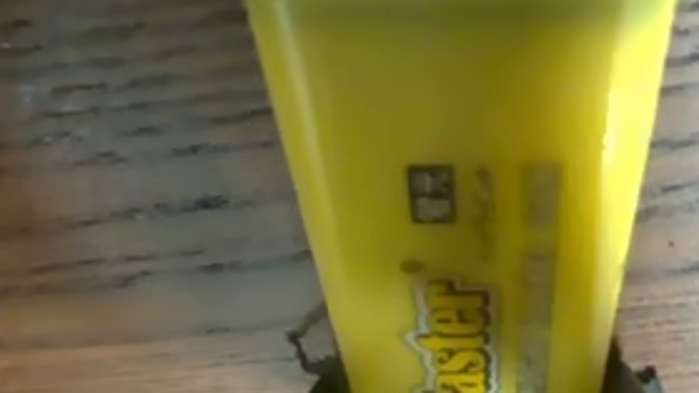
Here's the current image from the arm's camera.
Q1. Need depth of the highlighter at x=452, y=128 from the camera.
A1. 5.2 cm

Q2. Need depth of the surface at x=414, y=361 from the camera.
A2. 7.2 cm

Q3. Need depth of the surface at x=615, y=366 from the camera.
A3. 8.5 cm

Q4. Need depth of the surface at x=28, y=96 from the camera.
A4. 7.4 cm

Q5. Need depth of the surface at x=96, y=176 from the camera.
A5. 8.1 cm

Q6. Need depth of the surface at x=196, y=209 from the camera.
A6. 8.2 cm

